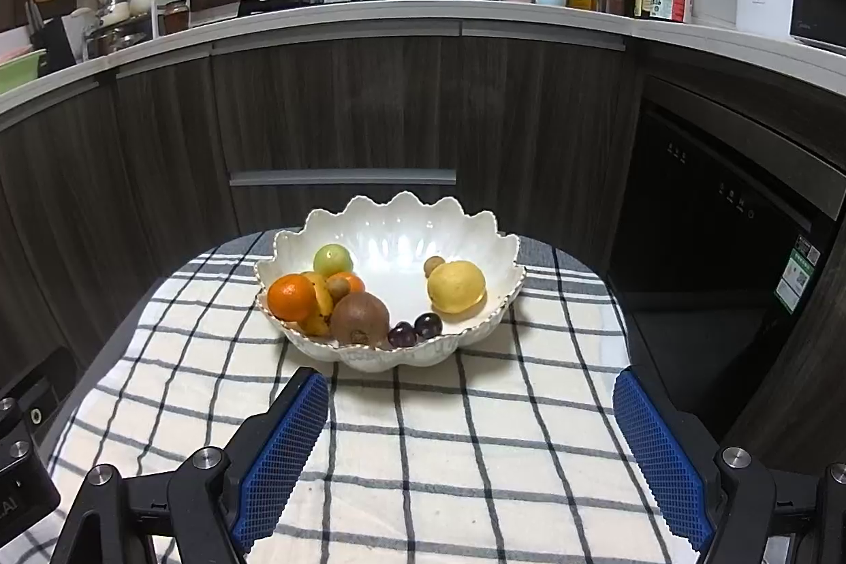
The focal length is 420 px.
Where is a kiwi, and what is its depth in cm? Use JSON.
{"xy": [360, 319], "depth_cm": 37.2}
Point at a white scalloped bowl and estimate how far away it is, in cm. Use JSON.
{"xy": [396, 223], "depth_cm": 54.3}
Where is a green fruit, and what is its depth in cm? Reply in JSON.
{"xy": [333, 259], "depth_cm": 45.9}
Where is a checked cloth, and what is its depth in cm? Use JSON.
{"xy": [464, 468], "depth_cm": 29.9}
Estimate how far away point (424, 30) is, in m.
0.78
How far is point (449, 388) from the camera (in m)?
0.37
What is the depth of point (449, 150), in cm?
93.0
